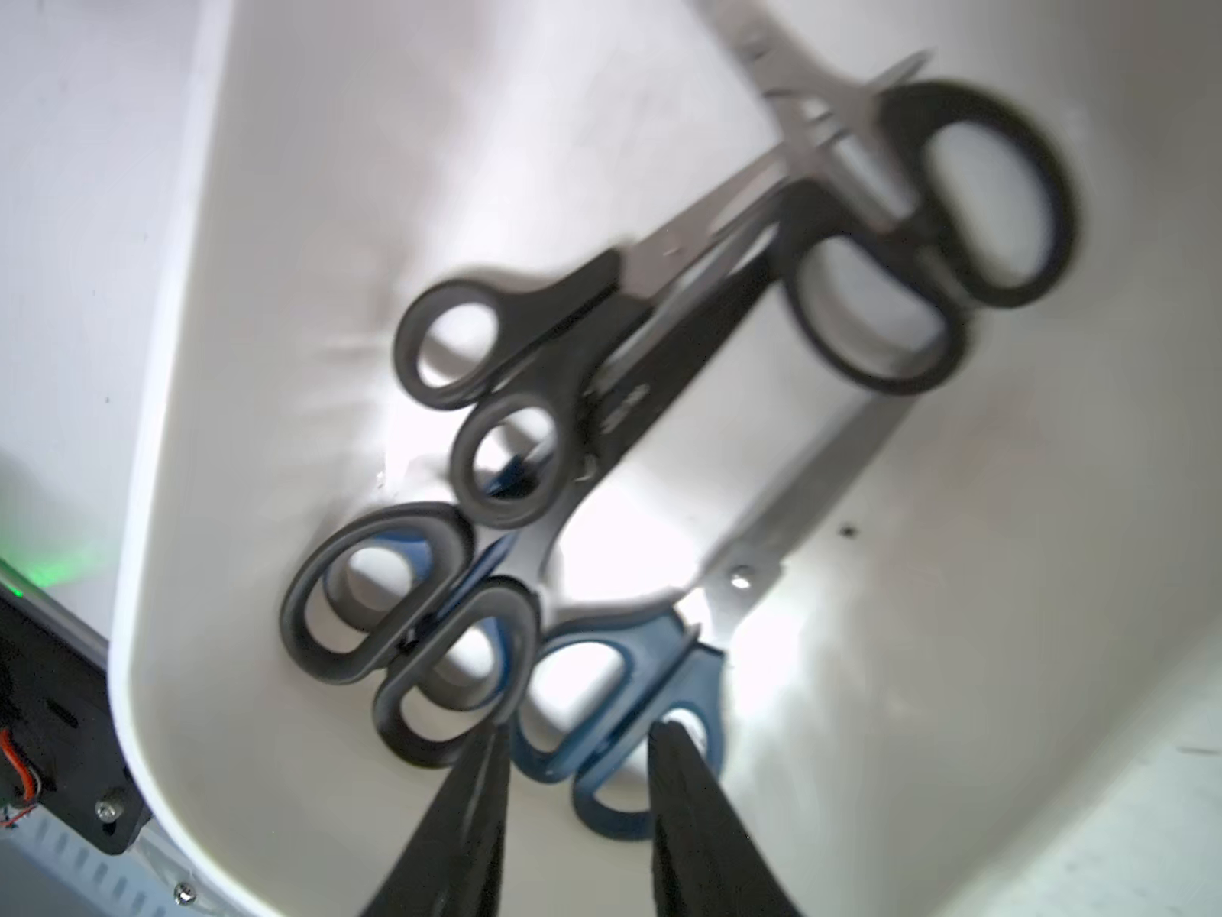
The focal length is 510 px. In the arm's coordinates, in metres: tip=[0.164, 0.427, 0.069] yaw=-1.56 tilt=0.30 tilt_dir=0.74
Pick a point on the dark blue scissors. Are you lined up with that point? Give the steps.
Dark blue scissors: at (639, 696)
Spot straight below the gripper: (611, 596)
Offset right in the image ≈ 0.010 m
Offset up in the image ≈ -0.026 m
Image right, in the arm's axes = (cos(yaw), sin(yaw)) = (cos(-1.56), sin(-1.56)) = (0.011, -1.000)
Image up, in the arm's axes = (-sin(yaw), cos(yaw)) = (1.000, 0.011)
Move = offset right × image right + offset up × image up = 0.010 × (0.011, -1.000) + (-0.026) × (1.000, 0.011) = (-0.026, -0.010) m
New position = tip + move = (0.164, 0.427) + (-0.026, -0.010) = (0.138, 0.417) m
Length of the move = √((-0.026)² + (-0.010)²) = 0.028 m
Lined up (within 0.02 m)? 0.028 ≥ 0.02, so no
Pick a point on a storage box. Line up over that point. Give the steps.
Storage box: at (195, 397)
Spot straight below the gripper: (611, 596)
Offset right in the image ≈ -0.074 m
Offset up in the image ≈ 0.058 m
Image right, in the arm's axes = (cos(yaw), sin(yaw)) = (cos(-1.56), sin(-1.56)) = (0.011, -1.000)
Image up, in the arm's axes = (-sin(yaw), cos(yaw)) = (1.000, 0.011)
Move = offset right × image right + offset up × image up = -0.074 × (0.011, -1.000) + 0.058 × (1.000, 0.011) = (0.057, 0.075) m
New position = tip + move = (0.164, 0.427) + (0.057, 0.075) = (0.221, 0.502) m
Length of the move = √(0.057² + 0.075²) = 0.094 m
Already lined up (within 0.02 m)? 0.094 ≥ 0.02, so no
